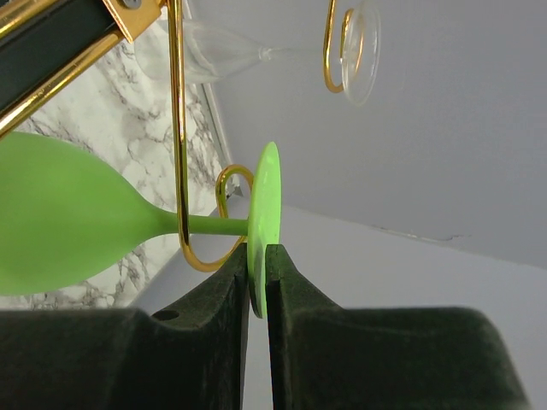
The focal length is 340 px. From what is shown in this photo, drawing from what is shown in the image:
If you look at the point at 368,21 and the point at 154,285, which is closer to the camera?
the point at 368,21

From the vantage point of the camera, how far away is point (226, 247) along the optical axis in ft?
2.016

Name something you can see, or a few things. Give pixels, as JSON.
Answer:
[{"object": "gold wire hook", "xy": [184, 171]}, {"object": "green wine glass", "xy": [60, 227]}]

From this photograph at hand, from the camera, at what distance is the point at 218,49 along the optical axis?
0.930 feet

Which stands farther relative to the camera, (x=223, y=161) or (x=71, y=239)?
(x=223, y=161)

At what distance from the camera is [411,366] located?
0.031 metres

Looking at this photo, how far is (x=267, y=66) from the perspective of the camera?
486 mm

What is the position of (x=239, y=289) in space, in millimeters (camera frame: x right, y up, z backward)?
(-10, -24, -97)

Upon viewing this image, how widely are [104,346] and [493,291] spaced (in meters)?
0.558

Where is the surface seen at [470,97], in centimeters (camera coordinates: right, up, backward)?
(22.7, 12.7, -38.7)

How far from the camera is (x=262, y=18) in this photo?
1.448 feet

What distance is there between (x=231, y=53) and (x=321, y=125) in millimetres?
254

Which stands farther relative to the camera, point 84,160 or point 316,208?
point 316,208

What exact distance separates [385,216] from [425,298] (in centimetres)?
14.6

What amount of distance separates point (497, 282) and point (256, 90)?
45.5 centimetres

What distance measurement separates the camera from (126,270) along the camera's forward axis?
47.3 centimetres

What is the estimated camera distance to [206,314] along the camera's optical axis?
72mm

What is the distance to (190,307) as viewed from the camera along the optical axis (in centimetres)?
7.9
